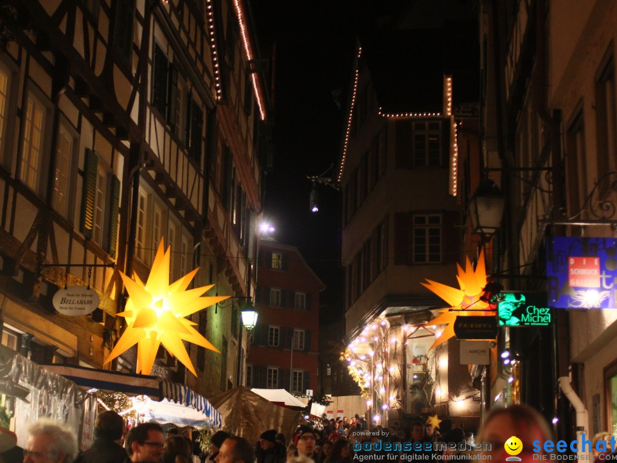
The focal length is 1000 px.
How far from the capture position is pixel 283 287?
60310 mm

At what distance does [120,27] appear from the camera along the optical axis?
16.4 metres

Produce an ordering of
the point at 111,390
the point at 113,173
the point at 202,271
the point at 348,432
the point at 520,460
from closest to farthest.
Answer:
the point at 520,460
the point at 111,390
the point at 113,173
the point at 202,271
the point at 348,432

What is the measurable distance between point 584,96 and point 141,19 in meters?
9.31

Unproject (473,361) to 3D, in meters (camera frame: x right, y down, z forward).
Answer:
(3.60, 2.83, 21.79)

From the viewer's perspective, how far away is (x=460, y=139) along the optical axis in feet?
90.7

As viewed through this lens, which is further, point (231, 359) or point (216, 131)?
point (231, 359)

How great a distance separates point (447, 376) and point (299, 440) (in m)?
22.8

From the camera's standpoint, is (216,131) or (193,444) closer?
(193,444)

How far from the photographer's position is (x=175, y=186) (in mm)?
20463

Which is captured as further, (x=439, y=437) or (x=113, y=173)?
(x=113, y=173)

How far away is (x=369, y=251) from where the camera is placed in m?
33.6

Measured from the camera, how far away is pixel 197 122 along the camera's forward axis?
76.0 ft

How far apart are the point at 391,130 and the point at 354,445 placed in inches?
616

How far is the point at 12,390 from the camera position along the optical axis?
9026 mm

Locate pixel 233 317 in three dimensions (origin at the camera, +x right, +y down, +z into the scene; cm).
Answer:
(-243, 278, 3231)

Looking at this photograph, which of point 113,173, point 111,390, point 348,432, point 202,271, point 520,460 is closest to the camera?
point 520,460

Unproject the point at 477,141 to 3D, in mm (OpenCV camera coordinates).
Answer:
(4554, -2420, 26915)

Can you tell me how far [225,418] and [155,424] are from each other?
39.7 feet

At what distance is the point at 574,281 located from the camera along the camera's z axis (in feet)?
32.0

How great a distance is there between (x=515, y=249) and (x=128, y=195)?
6.91 metres

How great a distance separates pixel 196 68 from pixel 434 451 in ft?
46.7

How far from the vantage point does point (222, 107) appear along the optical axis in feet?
86.8
